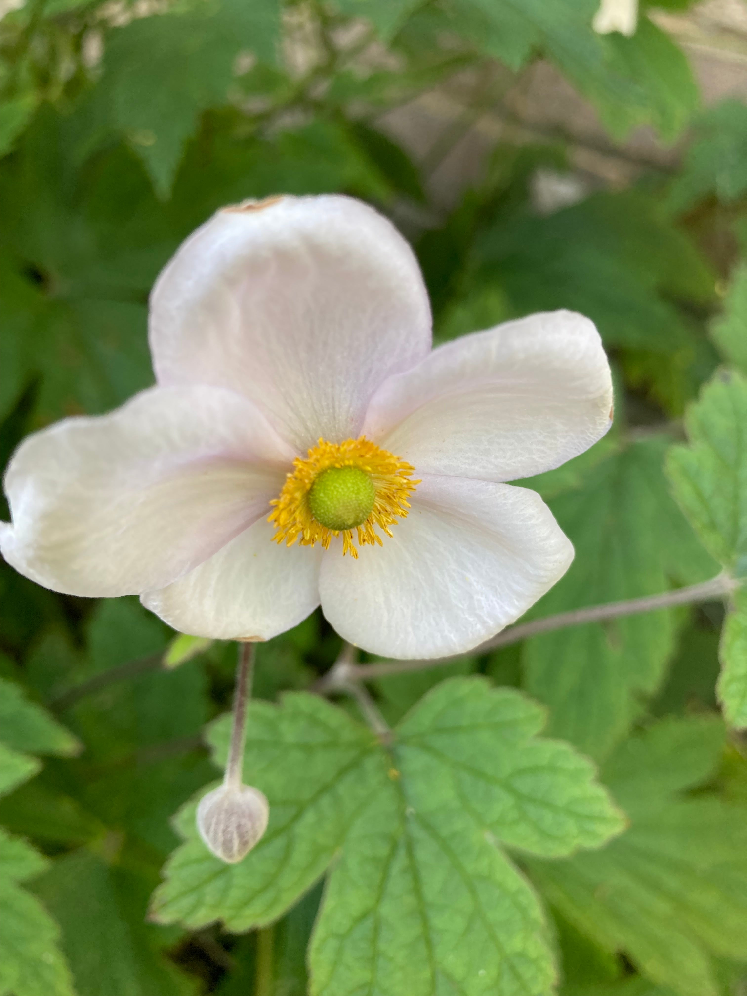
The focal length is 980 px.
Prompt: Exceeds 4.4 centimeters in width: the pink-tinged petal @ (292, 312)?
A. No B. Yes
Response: A

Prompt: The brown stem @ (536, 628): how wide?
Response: 0.2 centimeters

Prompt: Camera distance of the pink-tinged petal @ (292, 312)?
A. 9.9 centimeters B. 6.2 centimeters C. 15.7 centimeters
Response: A

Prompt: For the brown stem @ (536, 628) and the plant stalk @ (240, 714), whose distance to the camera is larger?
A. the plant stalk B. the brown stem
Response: B

